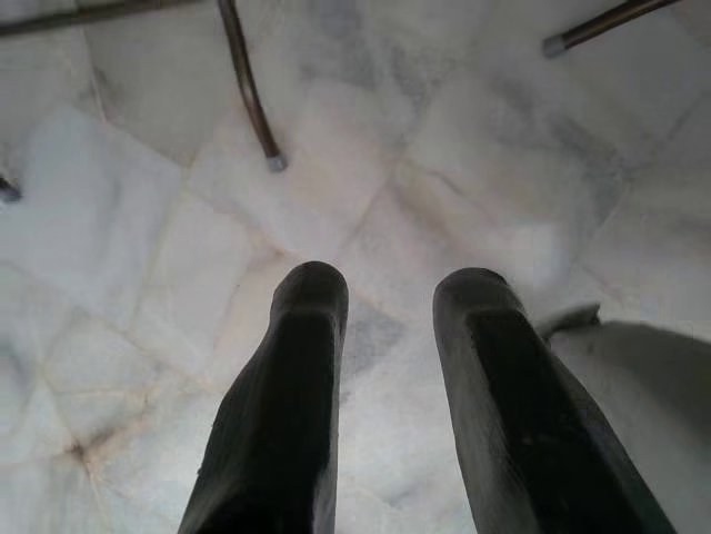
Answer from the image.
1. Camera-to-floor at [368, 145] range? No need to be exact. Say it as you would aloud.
six hundred forty-one millimetres
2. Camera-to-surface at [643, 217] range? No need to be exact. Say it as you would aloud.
five hundred eighty-nine millimetres
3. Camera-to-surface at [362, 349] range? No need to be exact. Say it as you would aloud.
six hundred fifty-six millimetres
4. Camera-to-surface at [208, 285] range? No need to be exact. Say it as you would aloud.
six hundred eighty-nine millimetres
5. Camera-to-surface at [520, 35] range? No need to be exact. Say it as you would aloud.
six hundred three millimetres
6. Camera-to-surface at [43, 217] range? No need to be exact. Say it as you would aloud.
seven hundred forty-three millimetres
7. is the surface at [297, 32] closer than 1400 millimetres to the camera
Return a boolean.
true
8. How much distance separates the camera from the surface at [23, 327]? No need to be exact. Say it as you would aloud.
seven hundred fifty-four millimetres
